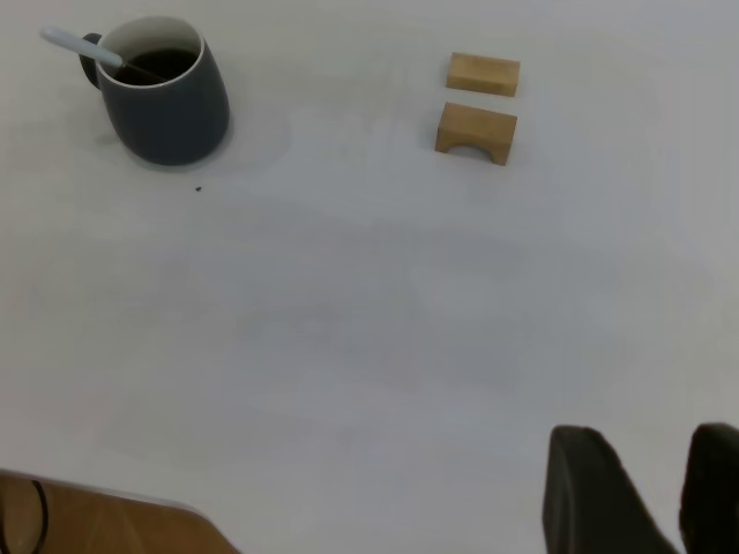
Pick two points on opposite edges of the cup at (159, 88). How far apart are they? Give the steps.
True size ≈ 8.8 cm
Opposite edges: (108, 114), (214, 62)
Size in the image = √((214 - 108)² + (114 - 62)²) = 118 px
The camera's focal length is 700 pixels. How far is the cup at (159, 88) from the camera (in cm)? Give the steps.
Distance = focal length × true size / size in the image = 700 × 8.8 / 118 = 52.2 cm
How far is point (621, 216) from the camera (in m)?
0.555
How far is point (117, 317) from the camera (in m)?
0.507
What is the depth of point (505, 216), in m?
0.554
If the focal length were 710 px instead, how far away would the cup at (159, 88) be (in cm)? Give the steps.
Distance = focal length × true size / size in the image = 710 × 8.8 / 118 = 52.9 cm
